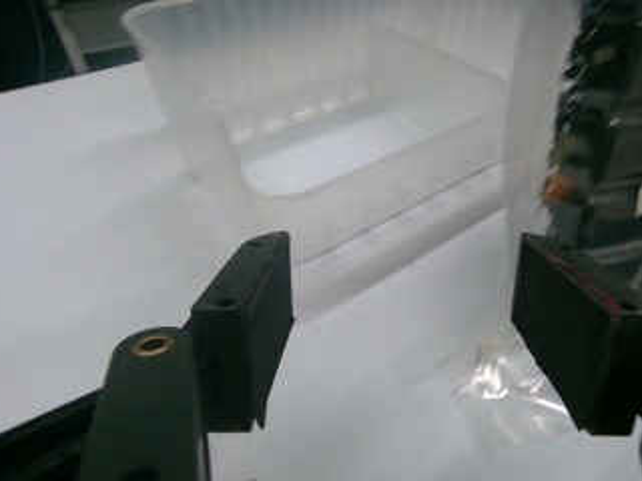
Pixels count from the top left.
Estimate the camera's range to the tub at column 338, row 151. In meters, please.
Approximately 0.302 m.
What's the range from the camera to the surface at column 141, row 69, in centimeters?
I'd estimate 40.4 cm.
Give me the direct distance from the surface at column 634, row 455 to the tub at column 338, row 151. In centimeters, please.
roughly 23.2 cm
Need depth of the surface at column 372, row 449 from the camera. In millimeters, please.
Approximately 164 mm.
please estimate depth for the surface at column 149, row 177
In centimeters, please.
Looks like 28.8 cm.
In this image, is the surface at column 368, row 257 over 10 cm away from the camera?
Yes.
